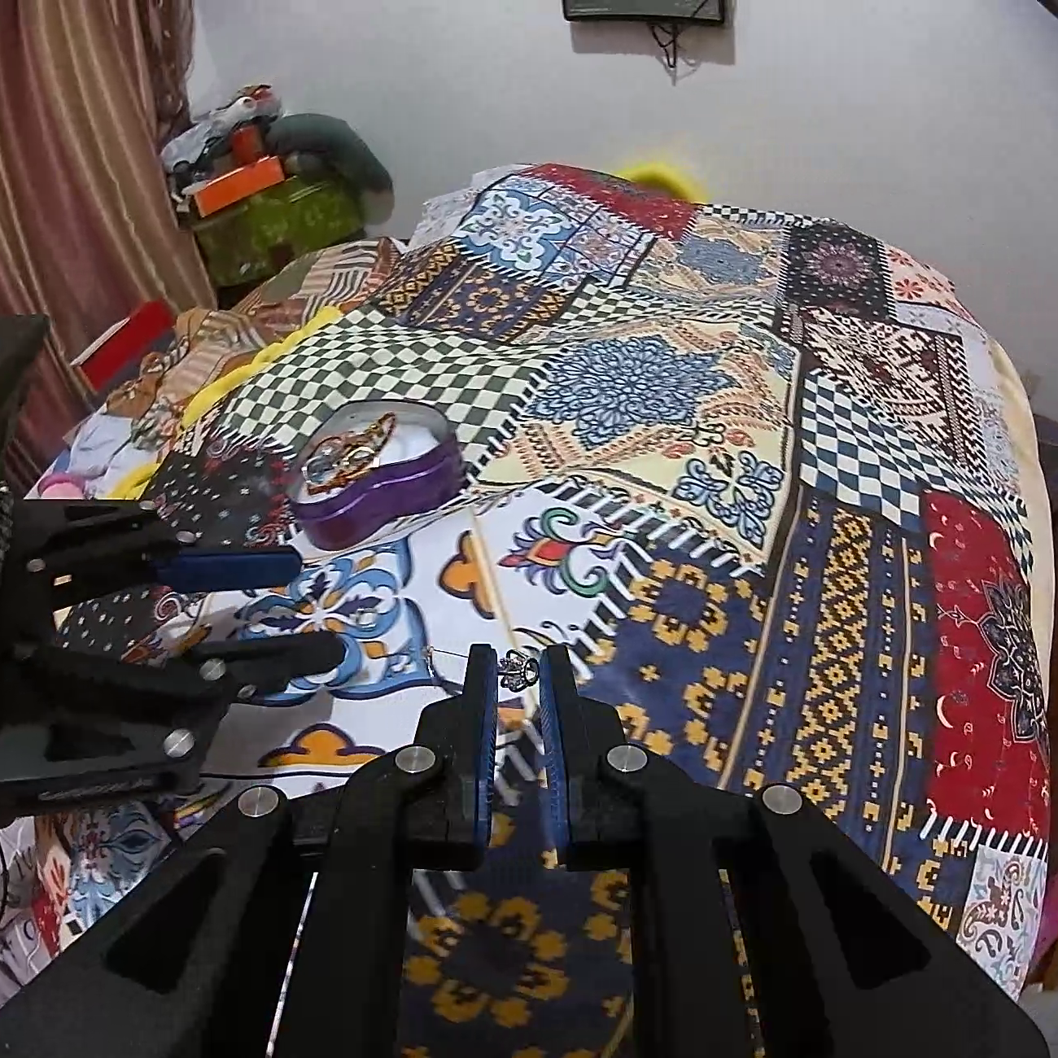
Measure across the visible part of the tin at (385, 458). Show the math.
Physical size ≈ 9.7 cm
Edge pixels: (291, 502), (454, 427)
Apparent size = sqrt((454 - 291)^2 + (502 - 427)^2) = 179 px
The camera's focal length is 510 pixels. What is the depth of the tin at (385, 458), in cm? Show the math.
Distance = focal length * physical size / apparent size = 510 * 9.7 / 179 = 27.6 cm
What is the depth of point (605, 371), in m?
0.327
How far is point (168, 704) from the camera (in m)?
0.106
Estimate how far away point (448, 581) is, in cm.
20.2
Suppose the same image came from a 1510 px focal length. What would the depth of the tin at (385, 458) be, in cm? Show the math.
Distance = focal length * physical size / apparent size = 1510 * 9.7 / 179 = 81.8 cm
